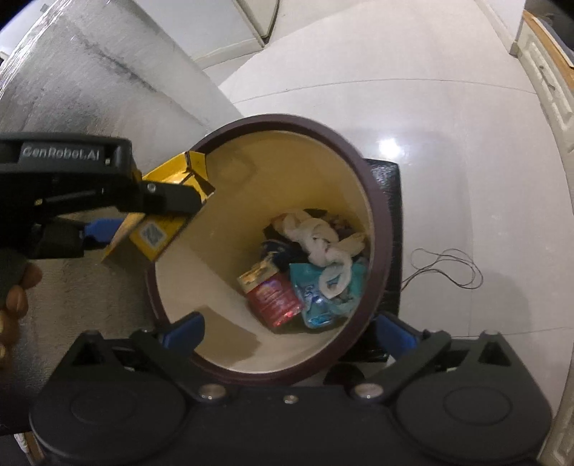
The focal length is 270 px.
Operator: Let me know the depth of the surface at (320,31).
(1) 465 millimeters
(2) 845 millimeters
Robot: 2
Operator: Is the surface at (409,288) more remote from the camera than the surface at (374,196)?
(1) Yes
(2) No
Robot: 1
Operator: How much distance lies between the surface at (423,319) and the surface at (374,196), point to point?
(1) 1081 millimeters
(2) 391 millimeters
(3) 549 millimeters
(4) 771 millimeters
Robot: 3
